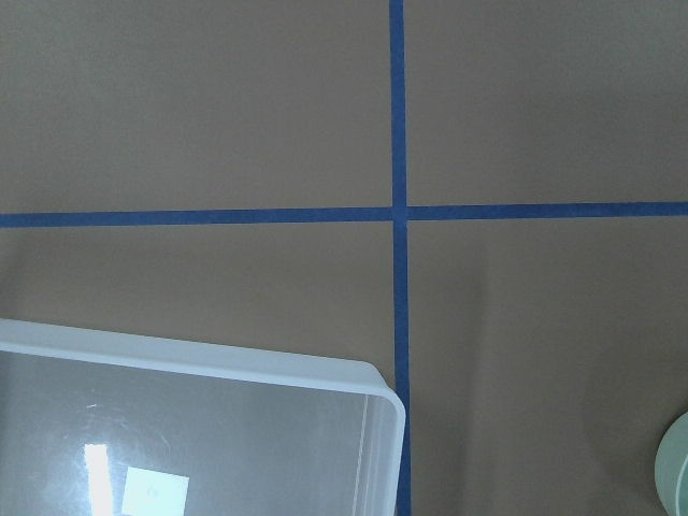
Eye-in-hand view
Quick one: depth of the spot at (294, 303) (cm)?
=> around 34.2 centimeters
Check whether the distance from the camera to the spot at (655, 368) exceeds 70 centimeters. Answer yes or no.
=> no
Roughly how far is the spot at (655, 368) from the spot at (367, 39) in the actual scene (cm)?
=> around 29.4 centimeters
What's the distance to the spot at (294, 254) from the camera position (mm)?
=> around 341 millimeters
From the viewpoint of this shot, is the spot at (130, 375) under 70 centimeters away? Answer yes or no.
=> yes
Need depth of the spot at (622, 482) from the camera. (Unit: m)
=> around 0.336 meters
